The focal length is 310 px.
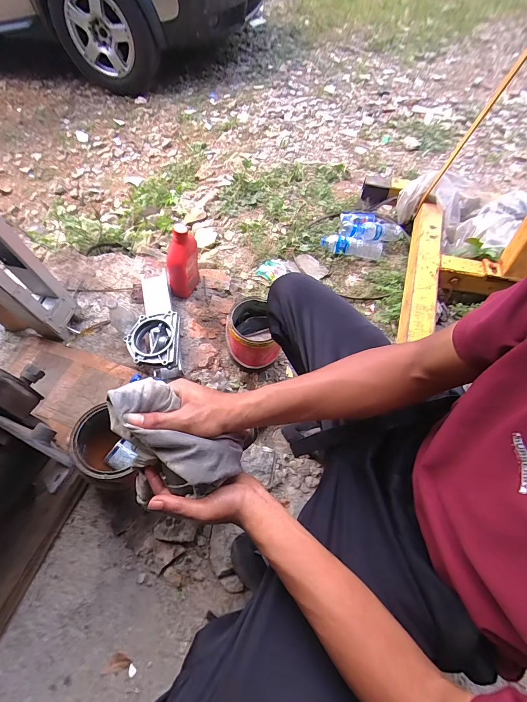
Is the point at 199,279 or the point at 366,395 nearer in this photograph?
the point at 366,395

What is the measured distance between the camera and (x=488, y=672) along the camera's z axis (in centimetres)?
33.1

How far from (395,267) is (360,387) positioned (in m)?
0.89

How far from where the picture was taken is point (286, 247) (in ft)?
3.83

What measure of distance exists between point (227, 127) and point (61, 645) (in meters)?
2.46

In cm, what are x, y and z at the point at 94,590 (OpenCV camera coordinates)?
(-35.1, 49.7, 64.0)

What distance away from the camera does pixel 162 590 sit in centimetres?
65.4

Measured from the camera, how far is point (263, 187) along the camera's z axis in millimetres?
1432

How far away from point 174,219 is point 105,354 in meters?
0.90

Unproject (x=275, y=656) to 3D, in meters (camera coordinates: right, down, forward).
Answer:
(0.012, 0.326, 0.329)

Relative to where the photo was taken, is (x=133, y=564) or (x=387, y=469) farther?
(x=133, y=564)

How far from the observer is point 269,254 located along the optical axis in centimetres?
116.4

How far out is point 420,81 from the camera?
6.288 ft

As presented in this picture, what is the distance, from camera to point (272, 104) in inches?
78.90

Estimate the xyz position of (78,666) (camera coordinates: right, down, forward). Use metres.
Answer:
(-0.348, 0.593, 0.579)

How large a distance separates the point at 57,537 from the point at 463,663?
75.1 cm

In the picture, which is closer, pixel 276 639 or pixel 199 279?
pixel 276 639

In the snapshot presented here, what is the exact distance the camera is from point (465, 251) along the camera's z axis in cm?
95.7

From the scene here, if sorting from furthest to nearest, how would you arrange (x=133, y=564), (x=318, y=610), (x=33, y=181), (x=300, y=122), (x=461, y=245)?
(x=33, y=181) > (x=300, y=122) > (x=461, y=245) > (x=133, y=564) > (x=318, y=610)

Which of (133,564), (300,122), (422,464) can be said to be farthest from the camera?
(300,122)

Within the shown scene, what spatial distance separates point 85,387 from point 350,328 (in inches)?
27.26

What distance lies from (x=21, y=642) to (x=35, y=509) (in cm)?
23.0

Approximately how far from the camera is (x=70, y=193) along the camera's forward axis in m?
1.92
